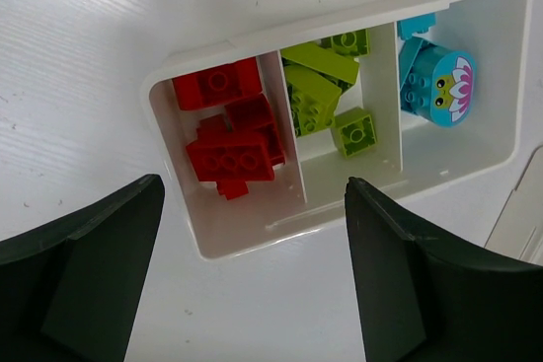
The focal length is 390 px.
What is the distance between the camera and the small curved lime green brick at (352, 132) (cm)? 35 centimeters
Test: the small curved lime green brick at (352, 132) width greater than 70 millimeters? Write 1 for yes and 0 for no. 0
